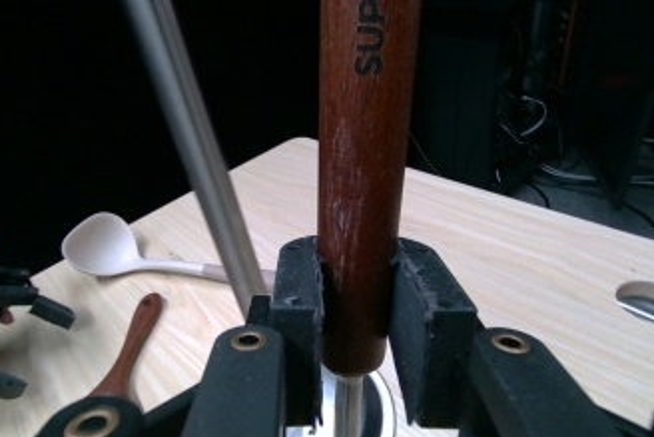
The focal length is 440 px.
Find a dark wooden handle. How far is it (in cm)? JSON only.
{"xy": [371, 26], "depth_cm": 7.3}
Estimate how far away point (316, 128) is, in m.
1.518
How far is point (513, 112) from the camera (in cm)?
149.5
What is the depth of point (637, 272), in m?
0.385
